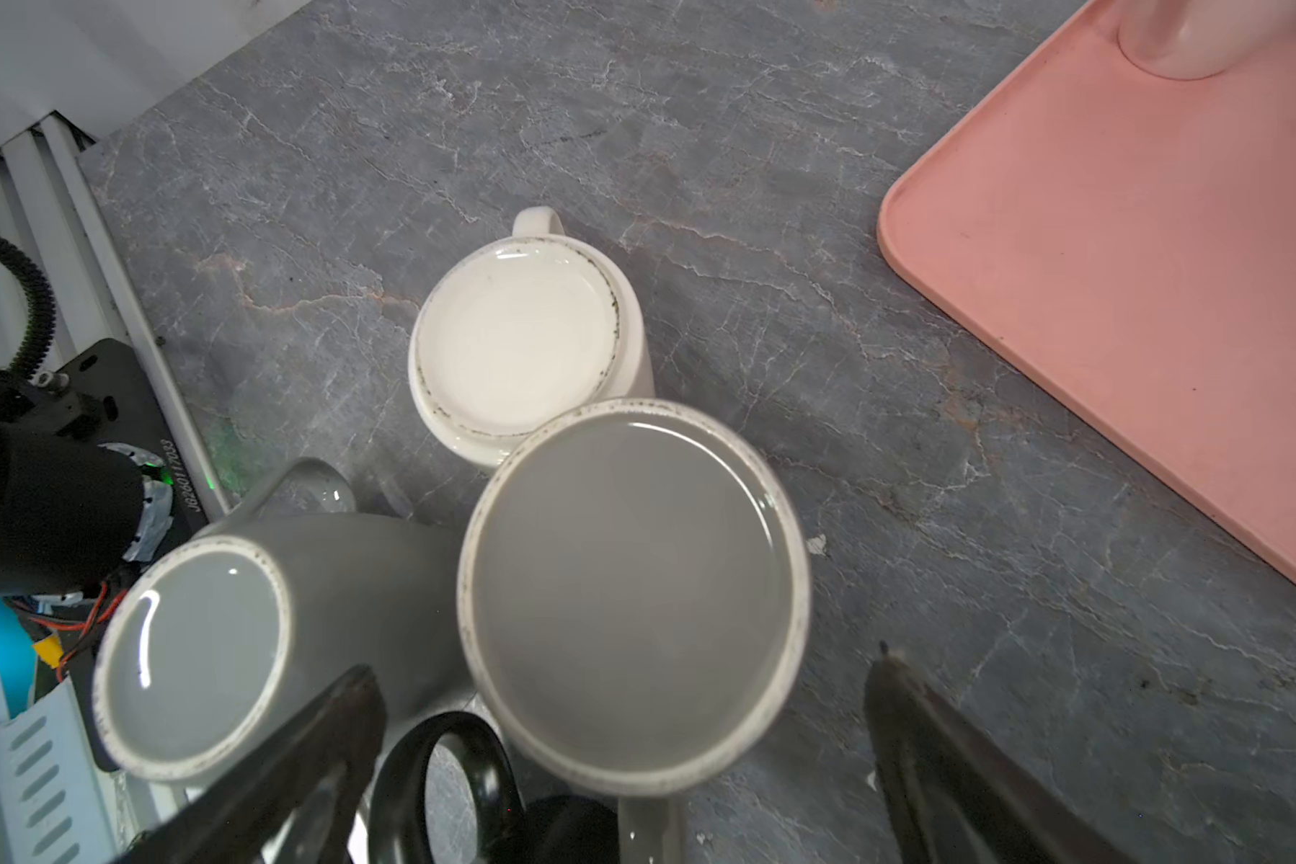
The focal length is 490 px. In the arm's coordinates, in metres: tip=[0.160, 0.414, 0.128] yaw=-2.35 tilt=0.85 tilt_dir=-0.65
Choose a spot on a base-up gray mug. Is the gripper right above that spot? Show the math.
Base-up gray mug: pixel (635, 598)
Where the gripper would land: (620, 690)
Gap right in the picture ≈ 0.004 m
Gap up in the picture ≈ 0.016 m
Picture right, in the arm's axes = (cos(yaw), sin(yaw)) = (cos(-2.35), sin(-2.35)) = (-0.703, -0.711)
Picture up, in the arm's axes = (-sin(yaw), cos(yaw)) = (0.711, -0.703)
Move = gap right × picture right + gap up × picture up = 0.004 × (-0.703, -0.711) + 0.016 × (0.711, -0.703) = (0.009, -0.014) m
Target = tip + move = (0.160, 0.414) + (0.009, -0.014) = (0.169, 0.400) m
Length of the move = √(0.009² + (-0.014)²) = 0.017 m
Lined up (within 0.02 m)? 0.017 < 0.02, so yes
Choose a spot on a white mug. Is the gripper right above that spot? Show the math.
White mug: pixel (518, 344)
Where the gripper would land: (620, 690)
Gap right in the picture ≈ -0.037 m
Gap up in the picture ≈ 0.091 m
Picture right, in the arm's axes = (cos(yaw), sin(yaw)) = (cos(-2.35), sin(-2.35)) = (-0.703, -0.711)
Picture up, in the arm's axes = (-sin(yaw), cos(yaw)) = (0.711, -0.703)
Move = gap right × picture right + gap up × picture up = -0.037 × (-0.703, -0.711) + 0.091 × (0.711, -0.703) = (0.091, -0.038) m
Target = tip + move = (0.160, 0.414) + (0.091, -0.038) = (0.251, 0.376) m
Length of the move = √(0.091² + (-0.038)²) = 0.099 m
Lined up (within 0.02 m)? 0.099 ≥ 0.02, so no
